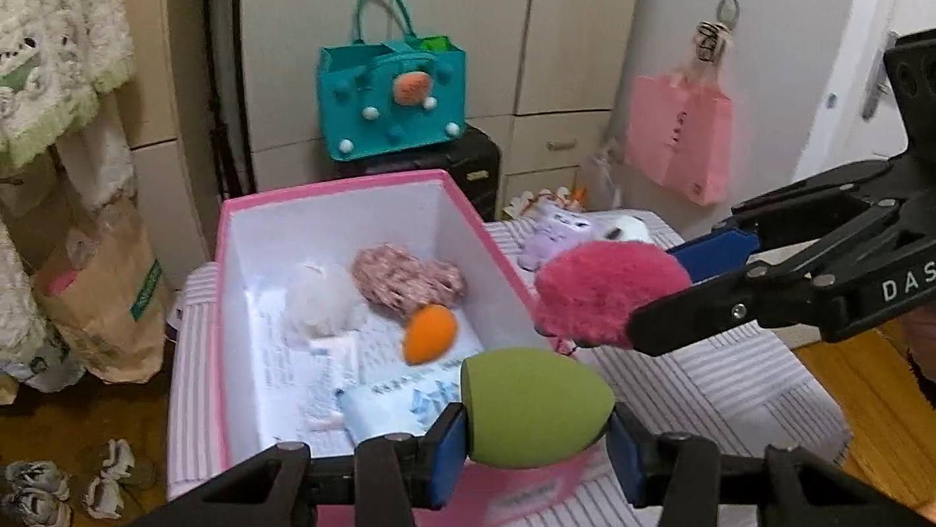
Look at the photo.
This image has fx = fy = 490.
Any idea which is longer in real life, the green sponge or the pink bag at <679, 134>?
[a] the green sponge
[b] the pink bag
[b] the pink bag
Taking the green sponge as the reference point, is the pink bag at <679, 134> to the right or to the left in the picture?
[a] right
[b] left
[a] right
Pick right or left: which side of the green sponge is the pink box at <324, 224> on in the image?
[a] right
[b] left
[b] left
